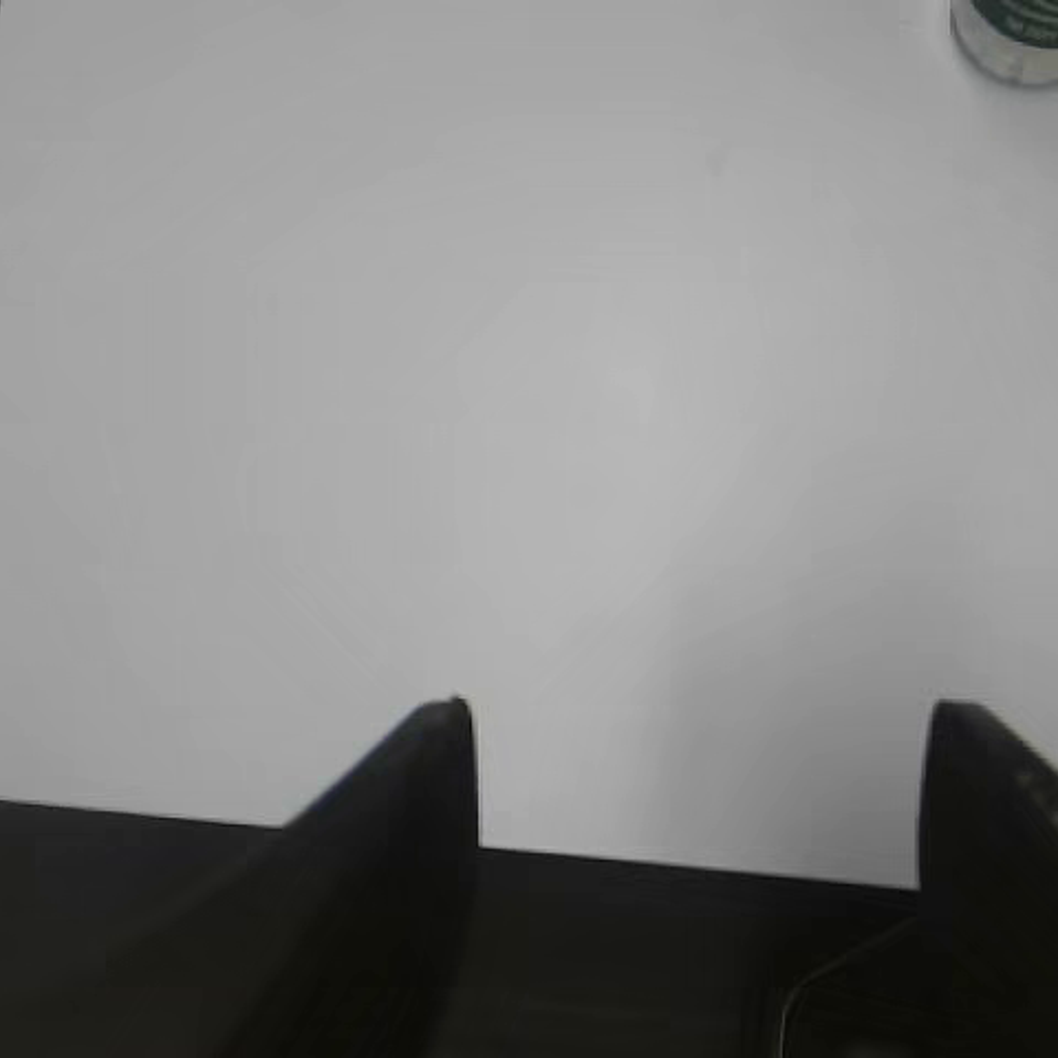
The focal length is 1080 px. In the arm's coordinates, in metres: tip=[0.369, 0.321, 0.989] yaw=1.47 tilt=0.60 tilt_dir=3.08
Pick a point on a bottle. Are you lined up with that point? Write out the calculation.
Bottle: at (1030, 42)
Going straight down, the gripper lands at: (699, 771)
Error right in the picture ≈ 0.106 m
Error up in the picture ≈ 0.231 m
Picture right, in the arm's axes = (cos(yaw), sin(yaw)) = (cos(1.47), sin(1.47)) = (0.101, 0.995)
Picture up, in the arm's axes = (-sin(yaw), cos(yaw)) = (-0.995, 0.101)
Move = error right · picture right + error up · picture up = 0.106 · (0.101, 0.995) + 0.231 · (-0.995, 0.101) = (-0.219, 0.129) m
New position = tip + move = (0.369, 0.321) + (-0.219, 0.129) = (0.150, 0.450) m
Distance to move = √((-0.219)² + 0.129²) = 0.254 m
Lined up (within 0.02 m)? 0.254 ≥ 0.02, so no
